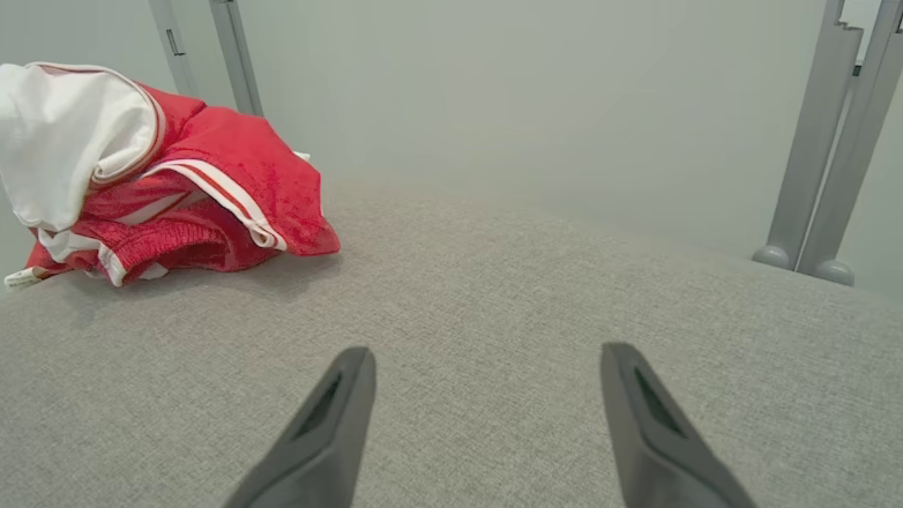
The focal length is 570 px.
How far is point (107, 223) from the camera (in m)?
0.356
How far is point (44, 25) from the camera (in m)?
0.691
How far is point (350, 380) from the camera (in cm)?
9.7
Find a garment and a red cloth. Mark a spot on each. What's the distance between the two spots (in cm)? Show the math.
Garment: pixel (156, 181), depth ≈ 34.2 cm
Red cloth: pixel (161, 228), depth ≈ 35.9 cm
Difference in the image plane ≈ 2.6 cm
Depth difference = 35.9 - 34.2 = 1.7 cm
Straight-line distance = √(difference in the image plane² + depth difference²) = √(2.6² + 1.7²) = 3.1 cm
